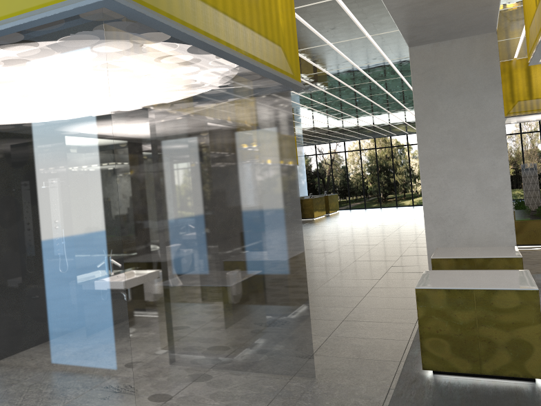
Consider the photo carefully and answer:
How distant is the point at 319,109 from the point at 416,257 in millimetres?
10442

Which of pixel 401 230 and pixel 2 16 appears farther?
pixel 401 230

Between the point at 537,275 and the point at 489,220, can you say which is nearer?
the point at 489,220

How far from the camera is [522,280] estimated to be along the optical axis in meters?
8.52

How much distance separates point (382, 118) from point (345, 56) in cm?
1946

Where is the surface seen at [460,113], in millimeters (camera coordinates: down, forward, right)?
(-1898, 13867, 3819)

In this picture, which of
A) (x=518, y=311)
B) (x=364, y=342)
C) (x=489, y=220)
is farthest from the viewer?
(x=489, y=220)

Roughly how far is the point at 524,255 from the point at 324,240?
30.8ft

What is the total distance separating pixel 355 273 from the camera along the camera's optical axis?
17.5 meters

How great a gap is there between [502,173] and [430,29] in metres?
3.37

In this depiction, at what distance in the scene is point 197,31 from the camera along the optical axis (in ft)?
16.3

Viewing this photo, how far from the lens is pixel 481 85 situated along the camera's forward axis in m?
13.7

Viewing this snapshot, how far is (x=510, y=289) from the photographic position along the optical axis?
26.3 feet

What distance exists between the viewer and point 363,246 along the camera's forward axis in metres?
24.3

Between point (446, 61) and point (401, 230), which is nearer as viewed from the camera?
point (446, 61)

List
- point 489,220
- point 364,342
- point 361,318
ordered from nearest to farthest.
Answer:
1. point 364,342
2. point 361,318
3. point 489,220

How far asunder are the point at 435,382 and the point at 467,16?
691 centimetres

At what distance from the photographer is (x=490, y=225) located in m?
13.8

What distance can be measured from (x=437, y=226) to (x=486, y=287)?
6081mm

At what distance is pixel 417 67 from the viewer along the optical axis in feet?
46.1

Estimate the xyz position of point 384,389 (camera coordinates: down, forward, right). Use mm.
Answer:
(2273, 7855, 1304)

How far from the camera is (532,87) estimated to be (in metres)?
20.8

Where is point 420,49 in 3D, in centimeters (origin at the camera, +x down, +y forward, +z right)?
(-332, 1401, 309)
